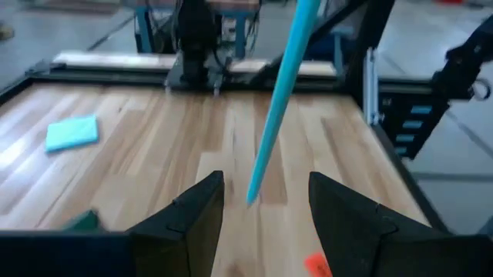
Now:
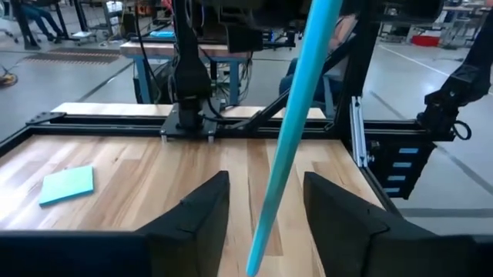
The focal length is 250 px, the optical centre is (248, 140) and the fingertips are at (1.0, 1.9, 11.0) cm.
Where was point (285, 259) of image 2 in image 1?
[289, 209]
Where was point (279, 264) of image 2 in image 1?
[283, 212]
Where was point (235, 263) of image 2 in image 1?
[240, 210]
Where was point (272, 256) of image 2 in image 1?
[276, 205]
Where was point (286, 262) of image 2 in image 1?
[291, 212]
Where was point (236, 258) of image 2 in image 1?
[241, 205]
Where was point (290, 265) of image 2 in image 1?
[295, 215]
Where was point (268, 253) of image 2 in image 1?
[272, 197]
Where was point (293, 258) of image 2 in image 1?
[296, 208]
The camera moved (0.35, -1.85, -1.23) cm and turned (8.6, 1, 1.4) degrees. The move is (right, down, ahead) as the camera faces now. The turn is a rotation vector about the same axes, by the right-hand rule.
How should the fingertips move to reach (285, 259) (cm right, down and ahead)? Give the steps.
Same point in image 1: (289, 209)
Lens distortion: small
Without the rotation = (289, 209) rotated by (-8.6, -1, -1.4) degrees = (289, 250)
Shift in y = 250 − 259 = -9 px, too small to triangulate
Estimated depth ≈ 33.2 cm
Right of the camera = (x − centre x) × depth / focal length = (285 − 248) × 33.2 / 250 = 4.9 cm
Down from the camera = (y − centre y) × depth / focal length = (259 − 140) × 33.2 / 250 = 15.8 cm
Offset = (right, down, depth) − fingertips = (4.9, 15.8, 33.2) − (1.0, 1.9, 11.0) = (3.9, 13.9, 22.2) cm
Between the fingers? no
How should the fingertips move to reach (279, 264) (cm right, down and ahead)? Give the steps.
Same point in image 1: (283, 212)
Lens distortion: small
Without the rotation = (283, 212) rotated by (-8.6, -1, -1.4) degrees = (283, 254)
Shift in y = 254 − 264 = -10 px
Pixels from centre = 254 − 140 = 114 px
Depth = (focal length × move down − pixels from centre × move ahead) / shift = (250 × (-1.85) − 114 × (-1.23)) / (-10) = (-462.5 − (-140.22)) / (-10) = -322.28 / (-10) = 32.2 cm
Right of the camera = (x − centre x) × depth / focal length = (279 − 248) × 32.2 / 250 = 4.0 cm
Down from the camera = (y − centre y) × depth / focal length = (264 − 140) × 32.2 / 250 = 16.0 cm
Offset = (right, down, depth) − fingertips = (4.0, 16.0, 32.2) − (1.0, 1.9, 11.0) = (3.0, 14.1, 21.2) cm
Between the fingers? no
